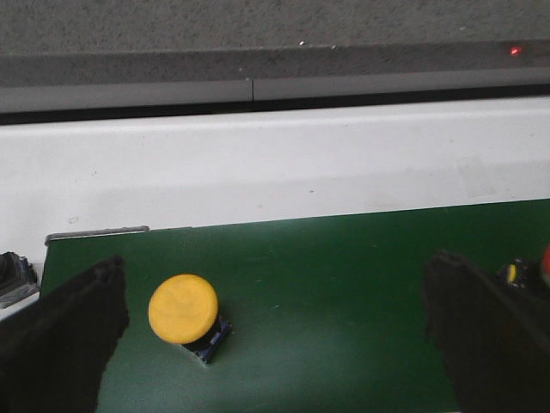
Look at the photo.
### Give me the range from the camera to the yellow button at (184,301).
~24 centimeters

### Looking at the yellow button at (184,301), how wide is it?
~4 centimeters

